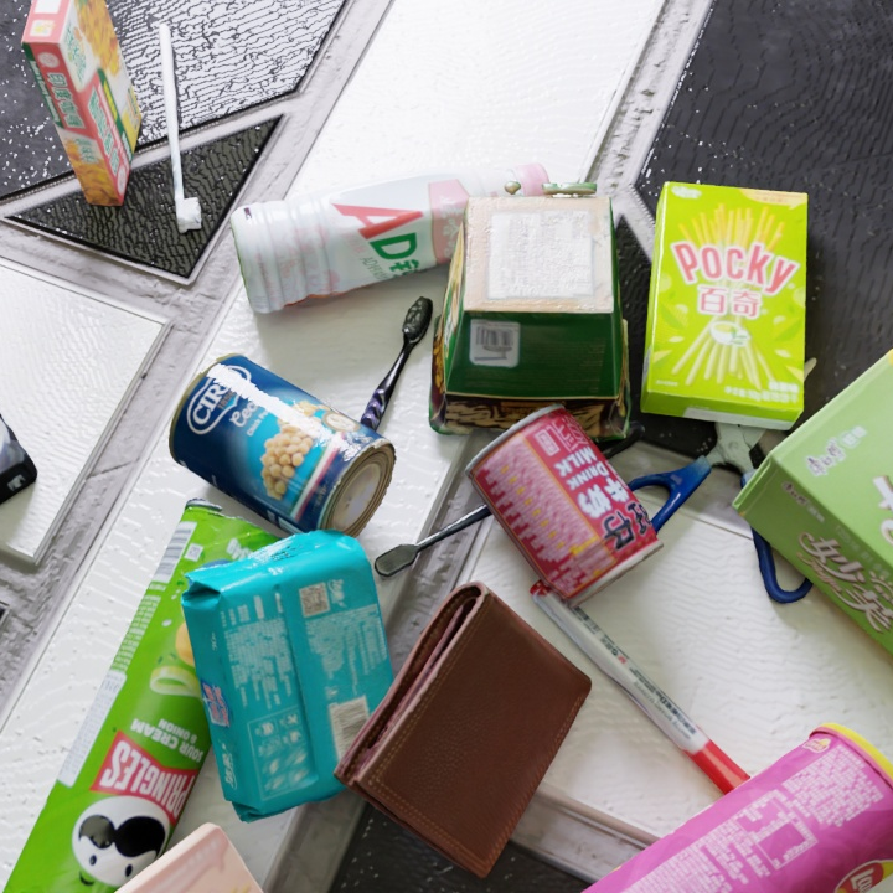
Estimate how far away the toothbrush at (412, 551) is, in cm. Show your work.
Edge pixels: (376, 571), (643, 425)
True size parallel to the image plane ≈ 17.6 cm
Size in the image = √((643 - 376)² + (571 - 425)²) = 304 px
Focal length ≈ 1140 px
Distance = focal length × true size / size in the image = 1140 × 17.6 / 304 = 66.0 cm
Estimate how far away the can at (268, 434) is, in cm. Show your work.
Edge pixels: (184, 392), (379, 506)
True size parallel to the image plane ≈ 12.8 cm
Size in the image = √((379 - 184)² + (506 - 392)²) = 226 px
Distance = focal length × true size / size in the image = 1140 × 12.8 / 226 = 64.6 cm
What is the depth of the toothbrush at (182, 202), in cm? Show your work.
Edge pixels: (168, 24), (189, 231)
True size parallel to the image plane ≈ 14.6 cm
Size in the image = √((189 - 168)² + (231 - 24)²) = 208 px
Distance = focal length × true size / size in the image = 1140 × 14.6 / 208 = 80.0 cm
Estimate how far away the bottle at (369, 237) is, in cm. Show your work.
Edge pixels: (239, 264), (548, 181)
True size parallel to the image plane ≈ 20.0 cm
Size in the image = √((548 - 239)² + (264 - 181)²) = 320 px
Distance = focal length × true size / size in the image = 1140 × 20.0 / 320 = 71.2 cm
